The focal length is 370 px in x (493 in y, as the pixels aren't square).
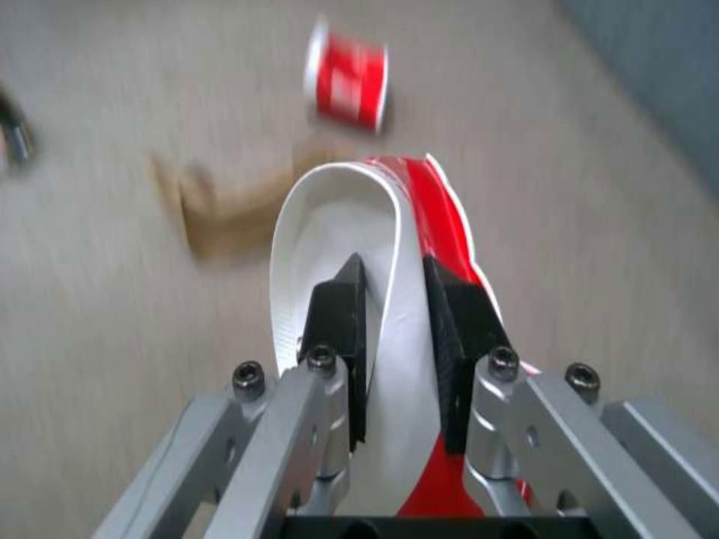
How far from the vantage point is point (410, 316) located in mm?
108
